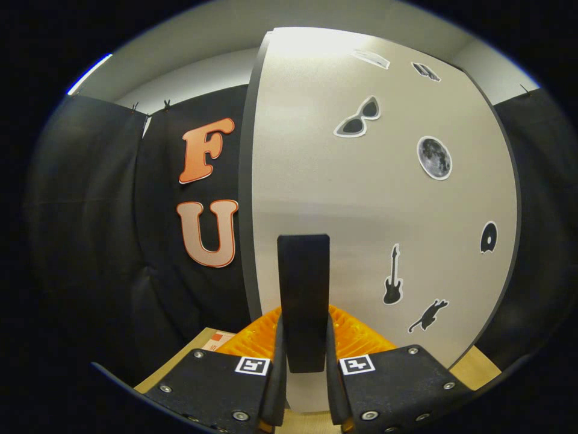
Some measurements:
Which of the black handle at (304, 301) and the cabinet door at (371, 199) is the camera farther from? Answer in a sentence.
The more distant is the cabinet door.
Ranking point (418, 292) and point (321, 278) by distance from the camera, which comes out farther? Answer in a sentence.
Point (418, 292) is further.
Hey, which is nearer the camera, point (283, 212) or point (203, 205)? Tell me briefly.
Point (283, 212).
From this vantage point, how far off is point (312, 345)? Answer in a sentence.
It's 10.3 cm away.
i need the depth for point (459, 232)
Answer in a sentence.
The camera is 13.8 cm from point (459, 232).
